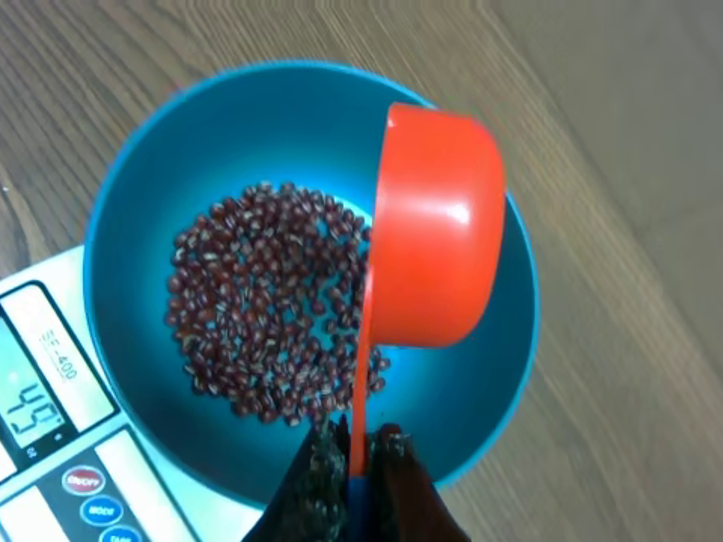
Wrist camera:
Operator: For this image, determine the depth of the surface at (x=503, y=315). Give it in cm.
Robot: 20.9
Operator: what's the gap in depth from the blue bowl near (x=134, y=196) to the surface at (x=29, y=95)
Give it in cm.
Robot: 7.5
